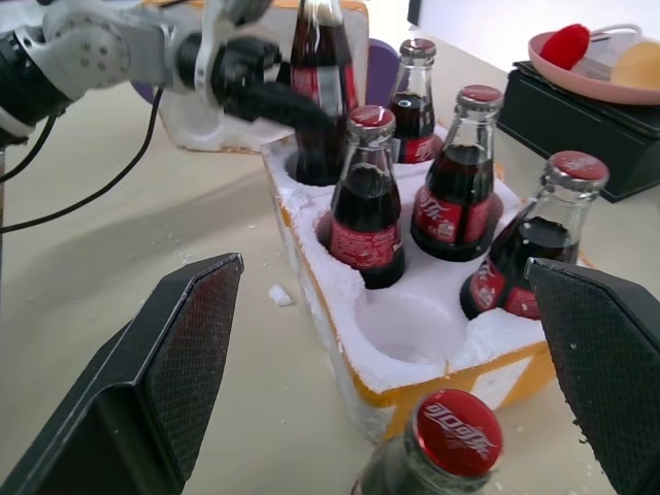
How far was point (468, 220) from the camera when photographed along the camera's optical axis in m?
0.293

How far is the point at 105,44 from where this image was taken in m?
0.289

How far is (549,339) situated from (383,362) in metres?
0.133

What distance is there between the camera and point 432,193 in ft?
0.958

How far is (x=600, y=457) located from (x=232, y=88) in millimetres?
296

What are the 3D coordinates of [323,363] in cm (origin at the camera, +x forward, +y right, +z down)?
(31.6, -0.2, 9.1)

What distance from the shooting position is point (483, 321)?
0.243 meters

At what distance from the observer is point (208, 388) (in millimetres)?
78

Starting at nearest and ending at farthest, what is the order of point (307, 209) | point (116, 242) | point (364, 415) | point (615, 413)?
point (615, 413), point (364, 415), point (307, 209), point (116, 242)

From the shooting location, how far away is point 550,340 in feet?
0.299

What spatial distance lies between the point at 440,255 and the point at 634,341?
248mm

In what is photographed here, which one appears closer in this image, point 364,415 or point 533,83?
point 364,415

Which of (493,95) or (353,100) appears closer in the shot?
(493,95)

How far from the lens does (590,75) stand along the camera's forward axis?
474mm

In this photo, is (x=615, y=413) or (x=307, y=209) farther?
(x=307, y=209)

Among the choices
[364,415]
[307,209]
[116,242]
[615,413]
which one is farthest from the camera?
[116,242]

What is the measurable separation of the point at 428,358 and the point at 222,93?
9.18 inches

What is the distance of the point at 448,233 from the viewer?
299mm

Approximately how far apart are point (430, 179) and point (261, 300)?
176 mm

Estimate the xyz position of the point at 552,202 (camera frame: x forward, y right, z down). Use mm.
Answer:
(211, 118, -23)

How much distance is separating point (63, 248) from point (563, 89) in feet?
1.917

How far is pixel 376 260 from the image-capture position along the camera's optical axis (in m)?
0.280

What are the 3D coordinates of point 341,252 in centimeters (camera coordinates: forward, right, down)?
(27.8, 1.1, 0.4)
